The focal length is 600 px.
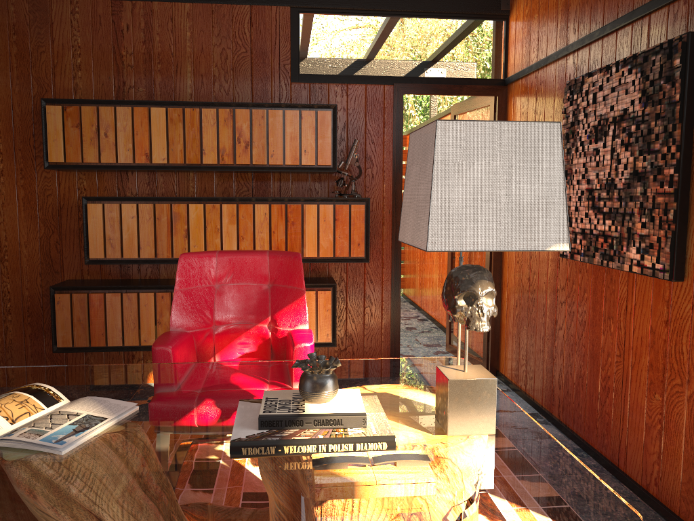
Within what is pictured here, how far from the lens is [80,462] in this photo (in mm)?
1294

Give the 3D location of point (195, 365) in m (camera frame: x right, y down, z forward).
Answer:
(-0.51, 0.36, 2.04)

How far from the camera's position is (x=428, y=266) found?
6065mm

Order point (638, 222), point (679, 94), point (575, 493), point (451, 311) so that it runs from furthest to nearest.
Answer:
point (638, 222) > point (679, 94) > point (451, 311) > point (575, 493)

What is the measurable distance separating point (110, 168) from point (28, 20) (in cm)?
107

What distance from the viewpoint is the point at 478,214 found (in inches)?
49.9

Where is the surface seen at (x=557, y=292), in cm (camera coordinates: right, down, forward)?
(112, 17, 320)

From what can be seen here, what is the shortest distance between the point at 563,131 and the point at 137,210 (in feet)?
7.84

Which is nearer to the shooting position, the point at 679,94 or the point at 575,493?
the point at 575,493

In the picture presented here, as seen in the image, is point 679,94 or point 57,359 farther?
point 57,359

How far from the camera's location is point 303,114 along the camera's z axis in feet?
11.4

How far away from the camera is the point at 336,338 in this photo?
3.65 m

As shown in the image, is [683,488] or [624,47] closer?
[683,488]

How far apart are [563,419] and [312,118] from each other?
2.15 meters

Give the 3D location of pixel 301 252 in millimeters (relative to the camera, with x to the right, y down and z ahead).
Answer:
(-269, -51, 3584)

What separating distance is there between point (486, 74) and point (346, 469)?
3283 millimetres

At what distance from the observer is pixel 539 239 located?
1282 millimetres

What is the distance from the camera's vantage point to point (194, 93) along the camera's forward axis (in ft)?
12.2

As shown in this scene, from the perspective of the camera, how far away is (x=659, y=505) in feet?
7.56

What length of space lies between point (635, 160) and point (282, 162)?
1891 millimetres

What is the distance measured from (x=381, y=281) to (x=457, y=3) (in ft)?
6.01

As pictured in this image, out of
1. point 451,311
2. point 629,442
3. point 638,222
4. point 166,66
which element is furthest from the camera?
point 166,66

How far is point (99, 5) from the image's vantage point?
11.8 feet
